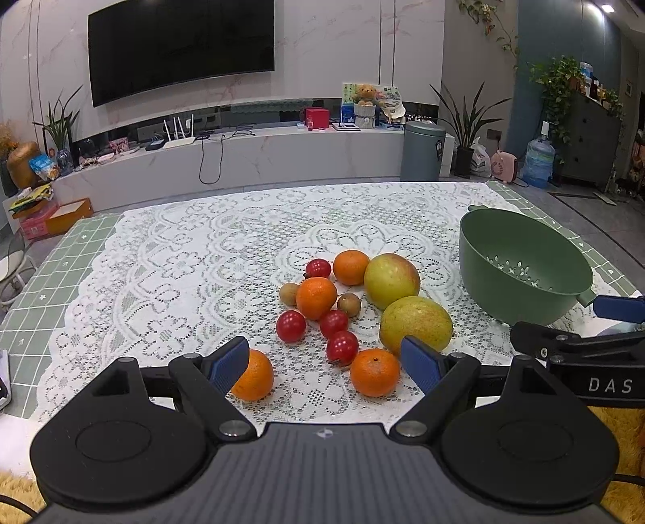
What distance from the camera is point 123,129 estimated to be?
5.192 feet

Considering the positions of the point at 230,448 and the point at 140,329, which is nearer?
the point at 230,448

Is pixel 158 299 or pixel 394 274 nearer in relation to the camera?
pixel 394 274

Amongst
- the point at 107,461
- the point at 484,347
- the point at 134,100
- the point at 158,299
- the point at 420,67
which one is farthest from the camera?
the point at 420,67

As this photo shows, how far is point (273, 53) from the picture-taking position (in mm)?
1445

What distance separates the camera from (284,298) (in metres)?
0.34

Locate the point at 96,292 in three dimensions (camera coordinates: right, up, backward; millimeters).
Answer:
(-341, -34, -356)

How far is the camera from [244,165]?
167.6 centimetres

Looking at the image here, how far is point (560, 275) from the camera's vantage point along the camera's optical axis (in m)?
0.34

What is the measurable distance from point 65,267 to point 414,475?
0.62 m

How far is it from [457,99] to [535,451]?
2.45m

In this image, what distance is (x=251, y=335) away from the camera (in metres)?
0.31

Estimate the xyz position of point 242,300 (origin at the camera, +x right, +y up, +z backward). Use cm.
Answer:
(-10.0, -3.8, -35.9)

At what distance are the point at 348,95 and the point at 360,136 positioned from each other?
343 millimetres

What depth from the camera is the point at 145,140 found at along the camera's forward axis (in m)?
1.64

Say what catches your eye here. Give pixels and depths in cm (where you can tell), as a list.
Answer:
- green colander (520, 265): 40.6 cm
- lace cloth (202, 261)

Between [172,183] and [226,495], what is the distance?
1.91 m

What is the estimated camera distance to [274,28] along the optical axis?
1397mm
